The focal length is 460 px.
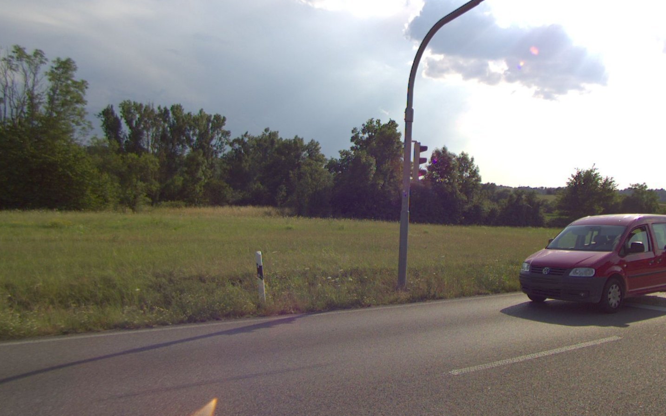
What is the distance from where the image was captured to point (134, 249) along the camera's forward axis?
11423mm

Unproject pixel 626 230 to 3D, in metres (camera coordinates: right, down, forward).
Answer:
(6.20, 0.45, 9.19)

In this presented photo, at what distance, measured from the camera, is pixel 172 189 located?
3103 inches

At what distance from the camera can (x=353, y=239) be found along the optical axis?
16428 millimetres

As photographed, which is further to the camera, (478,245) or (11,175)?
(11,175)

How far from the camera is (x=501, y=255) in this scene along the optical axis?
14.2m

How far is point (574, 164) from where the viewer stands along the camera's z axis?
70.0 metres

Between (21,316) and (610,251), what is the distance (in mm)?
10192

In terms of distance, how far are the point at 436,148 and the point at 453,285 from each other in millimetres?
49079

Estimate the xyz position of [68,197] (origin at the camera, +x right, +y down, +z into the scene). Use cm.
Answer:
(-2323, -86, 4269)

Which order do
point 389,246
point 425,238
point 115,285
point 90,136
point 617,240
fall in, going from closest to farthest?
point 115,285 → point 617,240 → point 389,246 → point 425,238 → point 90,136

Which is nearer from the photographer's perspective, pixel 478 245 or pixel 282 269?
pixel 282 269

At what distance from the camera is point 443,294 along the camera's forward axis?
32.5 feet

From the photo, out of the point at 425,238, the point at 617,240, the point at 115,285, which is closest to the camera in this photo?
the point at 115,285

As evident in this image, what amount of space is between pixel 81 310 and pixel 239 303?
7.76 feet

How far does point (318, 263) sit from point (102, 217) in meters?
11.0

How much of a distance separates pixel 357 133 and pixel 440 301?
209ft

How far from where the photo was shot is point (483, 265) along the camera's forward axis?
1230 cm

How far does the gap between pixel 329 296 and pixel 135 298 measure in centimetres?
340

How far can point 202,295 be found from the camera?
8.21m

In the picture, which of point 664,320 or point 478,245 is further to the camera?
point 478,245

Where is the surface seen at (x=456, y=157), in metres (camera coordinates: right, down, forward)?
(17.34, -6.76, 63.14)

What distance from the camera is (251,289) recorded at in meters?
9.07
